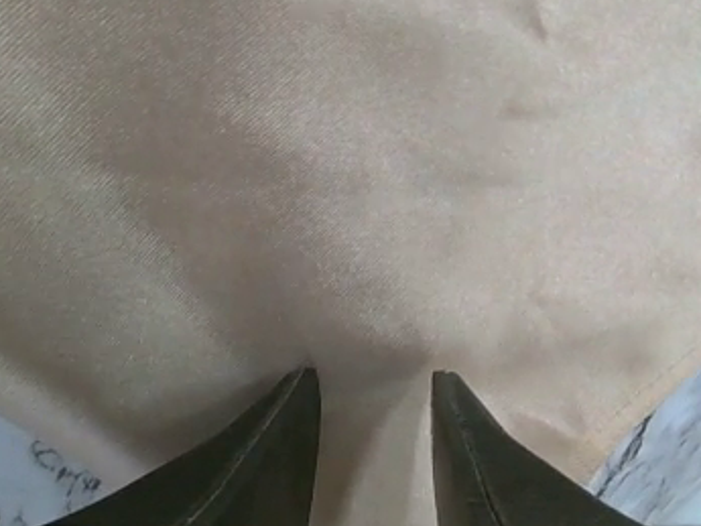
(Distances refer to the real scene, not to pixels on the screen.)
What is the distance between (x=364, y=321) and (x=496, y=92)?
0.049 meters

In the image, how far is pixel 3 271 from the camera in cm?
12.6

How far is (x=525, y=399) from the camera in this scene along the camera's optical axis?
0.181 meters

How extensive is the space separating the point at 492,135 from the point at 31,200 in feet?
0.259

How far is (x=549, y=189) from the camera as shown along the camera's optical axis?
0.513 feet

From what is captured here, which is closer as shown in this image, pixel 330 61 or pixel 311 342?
pixel 330 61

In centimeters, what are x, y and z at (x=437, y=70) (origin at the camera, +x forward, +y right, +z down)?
(13.6, 1.5, -3.3)

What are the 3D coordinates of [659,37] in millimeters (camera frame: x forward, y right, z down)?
(148, 58, -43)

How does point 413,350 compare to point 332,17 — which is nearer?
point 332,17

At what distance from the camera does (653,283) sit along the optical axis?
17.7cm

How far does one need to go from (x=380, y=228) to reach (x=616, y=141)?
52 millimetres

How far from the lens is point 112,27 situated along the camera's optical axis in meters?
0.117

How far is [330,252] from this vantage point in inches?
5.67

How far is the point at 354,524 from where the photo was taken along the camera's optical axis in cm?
17.8

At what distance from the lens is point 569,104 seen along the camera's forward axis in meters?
0.149

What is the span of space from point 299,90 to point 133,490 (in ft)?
0.225

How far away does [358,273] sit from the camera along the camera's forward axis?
5.83 inches

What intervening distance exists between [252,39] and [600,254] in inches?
3.46

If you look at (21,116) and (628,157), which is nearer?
(21,116)

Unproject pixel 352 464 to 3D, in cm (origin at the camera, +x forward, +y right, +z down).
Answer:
(17.1, 0.1, 4.3)

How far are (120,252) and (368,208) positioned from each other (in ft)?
0.141
